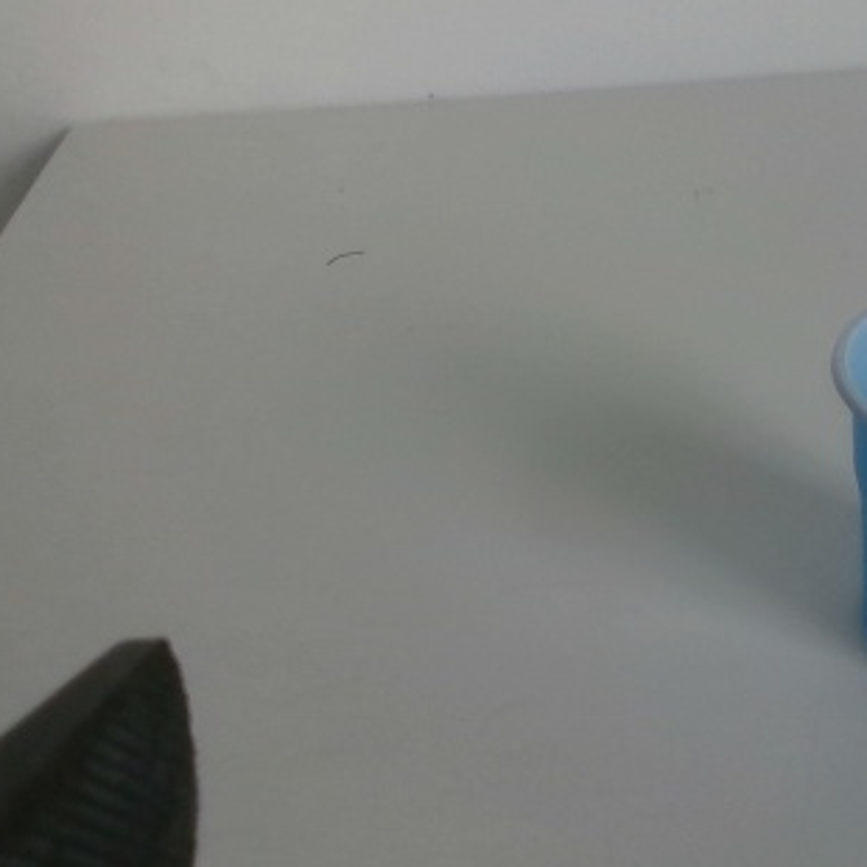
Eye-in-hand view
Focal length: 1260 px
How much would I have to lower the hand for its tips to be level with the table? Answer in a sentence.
The drop is 14.4 cm.
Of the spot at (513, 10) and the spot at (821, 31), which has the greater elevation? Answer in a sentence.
It's the spot at (513, 10).
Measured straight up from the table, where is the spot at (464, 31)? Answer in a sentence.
It's 3.7 cm up.
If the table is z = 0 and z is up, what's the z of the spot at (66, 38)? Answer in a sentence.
Its height is 4.6 cm.
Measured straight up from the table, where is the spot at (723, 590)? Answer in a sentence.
It's 0.0 cm up.
